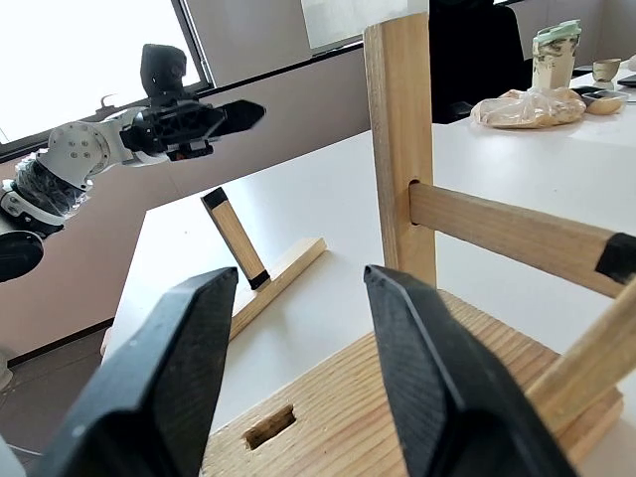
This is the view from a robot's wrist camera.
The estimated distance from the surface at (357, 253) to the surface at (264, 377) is 18.2 cm.
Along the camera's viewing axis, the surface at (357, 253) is 37.2 cm out.
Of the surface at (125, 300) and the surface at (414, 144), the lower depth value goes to the surface at (414, 144).
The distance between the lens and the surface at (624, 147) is 41.3 cm.
